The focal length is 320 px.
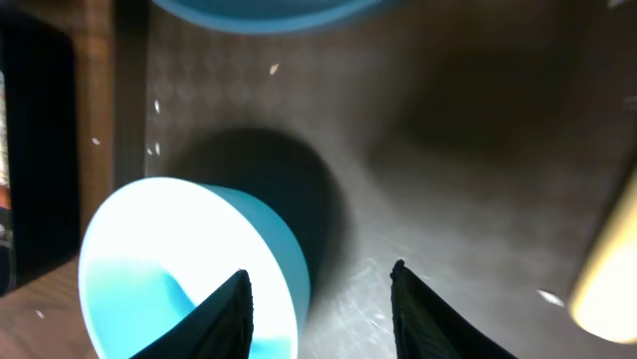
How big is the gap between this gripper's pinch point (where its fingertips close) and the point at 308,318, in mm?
89

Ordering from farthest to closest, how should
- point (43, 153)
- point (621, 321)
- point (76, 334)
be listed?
point (76, 334) > point (43, 153) > point (621, 321)

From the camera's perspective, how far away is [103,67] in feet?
0.671

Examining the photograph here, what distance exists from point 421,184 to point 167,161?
0.145 meters

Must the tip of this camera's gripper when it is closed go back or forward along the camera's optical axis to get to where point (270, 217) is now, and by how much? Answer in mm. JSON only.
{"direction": "forward", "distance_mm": 66}

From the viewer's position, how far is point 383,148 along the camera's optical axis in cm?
15.1

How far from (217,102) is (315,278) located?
109 millimetres

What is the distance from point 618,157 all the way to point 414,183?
0.247 feet

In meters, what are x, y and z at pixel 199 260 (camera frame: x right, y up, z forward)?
(-0.068, -0.048, 0.188)

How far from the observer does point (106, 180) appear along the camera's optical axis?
214 mm

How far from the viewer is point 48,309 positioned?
0.248 metres

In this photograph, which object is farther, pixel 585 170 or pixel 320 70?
pixel 320 70

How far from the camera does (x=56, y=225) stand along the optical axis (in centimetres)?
21.2

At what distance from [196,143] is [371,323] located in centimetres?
13.6

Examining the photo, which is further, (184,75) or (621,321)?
(184,75)

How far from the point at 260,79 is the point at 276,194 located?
0.061 meters

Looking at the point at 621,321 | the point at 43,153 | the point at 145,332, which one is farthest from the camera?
the point at 43,153

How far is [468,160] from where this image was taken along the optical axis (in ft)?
0.458

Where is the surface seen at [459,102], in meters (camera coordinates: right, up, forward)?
(0.062, 0.032, 0.138)

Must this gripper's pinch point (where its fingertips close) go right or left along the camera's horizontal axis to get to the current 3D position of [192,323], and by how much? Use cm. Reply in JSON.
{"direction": "left", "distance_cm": 2.4}

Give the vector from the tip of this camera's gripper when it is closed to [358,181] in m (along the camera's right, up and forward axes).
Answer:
(0.021, 0.033, 0.062)

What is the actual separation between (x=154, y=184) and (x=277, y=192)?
59 millimetres

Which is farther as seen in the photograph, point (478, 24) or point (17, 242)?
point (17, 242)

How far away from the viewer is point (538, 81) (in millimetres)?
127

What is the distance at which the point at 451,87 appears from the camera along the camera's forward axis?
13.9 centimetres

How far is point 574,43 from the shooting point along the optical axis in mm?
122

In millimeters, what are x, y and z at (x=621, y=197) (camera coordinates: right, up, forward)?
(116, -8, 121)
